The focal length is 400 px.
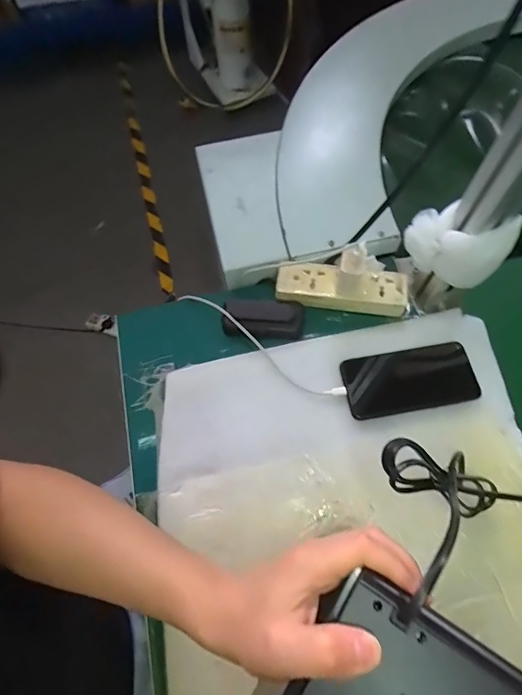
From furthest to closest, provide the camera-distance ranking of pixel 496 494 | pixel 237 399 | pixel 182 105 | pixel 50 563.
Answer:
pixel 182 105 → pixel 237 399 → pixel 496 494 → pixel 50 563

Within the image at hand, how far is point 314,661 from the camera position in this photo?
0.717 feet

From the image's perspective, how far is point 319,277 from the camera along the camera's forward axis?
0.533 m

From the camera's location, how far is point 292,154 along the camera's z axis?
71.0cm

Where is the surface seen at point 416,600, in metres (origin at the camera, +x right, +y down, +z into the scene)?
(0.087, 0.142, 0.226)

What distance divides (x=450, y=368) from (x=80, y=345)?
1256 mm

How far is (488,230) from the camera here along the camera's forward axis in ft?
1.289

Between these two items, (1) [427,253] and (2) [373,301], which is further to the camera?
(2) [373,301]

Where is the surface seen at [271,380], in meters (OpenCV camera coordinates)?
(0.013, 0.040, 0.488)

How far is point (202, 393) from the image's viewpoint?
491 mm

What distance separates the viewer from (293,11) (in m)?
1.439

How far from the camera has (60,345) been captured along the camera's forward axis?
1.375m

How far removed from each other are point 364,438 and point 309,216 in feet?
1.704

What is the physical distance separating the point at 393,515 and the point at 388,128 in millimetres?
610

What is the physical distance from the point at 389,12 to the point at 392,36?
0.129ft

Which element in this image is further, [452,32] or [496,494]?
[452,32]

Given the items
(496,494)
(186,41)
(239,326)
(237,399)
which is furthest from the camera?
(186,41)

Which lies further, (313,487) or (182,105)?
(182,105)

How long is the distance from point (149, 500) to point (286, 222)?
53.6 cm

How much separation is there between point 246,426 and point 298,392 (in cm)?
7.4

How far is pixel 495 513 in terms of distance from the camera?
428 millimetres

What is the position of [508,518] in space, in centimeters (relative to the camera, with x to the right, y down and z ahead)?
(26.2, 18.1, 42.6)

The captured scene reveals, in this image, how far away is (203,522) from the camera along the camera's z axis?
43.8cm
